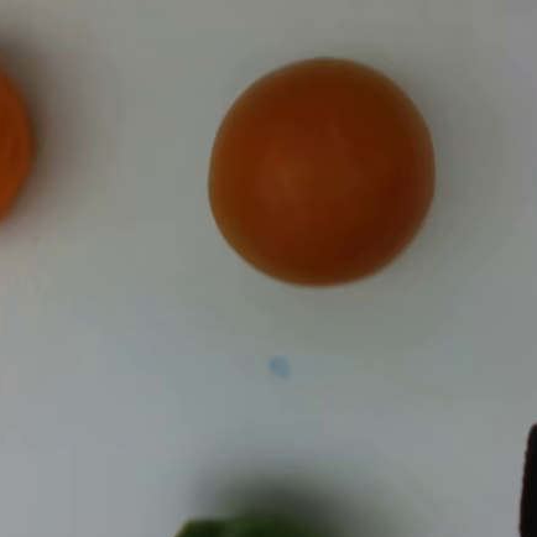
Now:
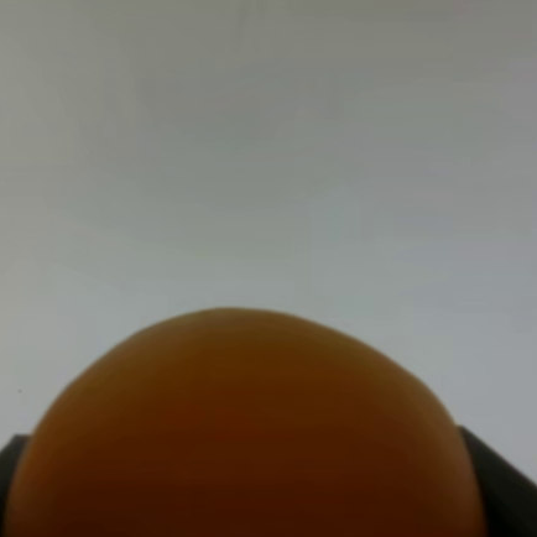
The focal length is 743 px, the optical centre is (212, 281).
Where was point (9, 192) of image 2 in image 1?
[159, 118]
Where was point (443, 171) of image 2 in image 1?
out of view
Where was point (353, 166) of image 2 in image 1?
[494, 116]
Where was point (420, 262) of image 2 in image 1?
out of view
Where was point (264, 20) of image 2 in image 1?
out of view
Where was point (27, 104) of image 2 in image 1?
[186, 39]
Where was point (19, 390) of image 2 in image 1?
[142, 312]
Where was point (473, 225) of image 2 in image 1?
out of view
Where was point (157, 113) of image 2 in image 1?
[302, 53]
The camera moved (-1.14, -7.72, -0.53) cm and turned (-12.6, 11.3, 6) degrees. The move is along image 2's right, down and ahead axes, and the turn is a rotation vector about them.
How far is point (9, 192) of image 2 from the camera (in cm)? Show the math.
Match in image 1: (159, 118)
Lens distortion: small
Corrected for the turn = (159, 118) rotated by (12.6, -11.3, -6) degrees = (-31, -60)
Disparity in y = -60 - 192 = -252 px
Pixels from centre = -60 - 281 = -341 px
Depth = (focal length × move down - pixels from centre × move ahead) / disparity = (743 × (-7.72) - (-341) × (-0.53)) / (-252) = (-5735.96 - 180.73) / (-252) = -5916.69 / (-252) = 23.5 cm
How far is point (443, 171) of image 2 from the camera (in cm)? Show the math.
Match in image 1: out of view, so can't triangulate
Estimated depth ≈ 25.1 cm
